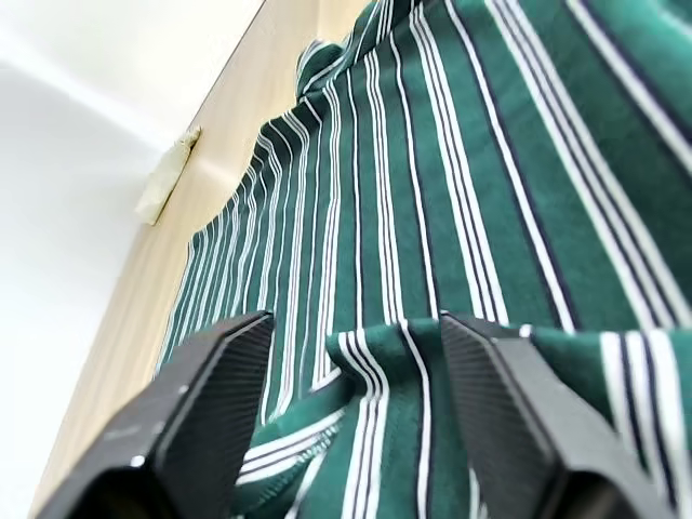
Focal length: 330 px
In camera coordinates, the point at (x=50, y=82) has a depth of 74 cm.
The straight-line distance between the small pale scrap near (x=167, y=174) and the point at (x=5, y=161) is 33 cm.
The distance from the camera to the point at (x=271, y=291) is 23 cm.
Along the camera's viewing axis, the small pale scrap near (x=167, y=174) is 66 cm out.
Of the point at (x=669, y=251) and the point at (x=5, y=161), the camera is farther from the point at (x=5, y=161).
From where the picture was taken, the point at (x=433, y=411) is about 11 cm away.
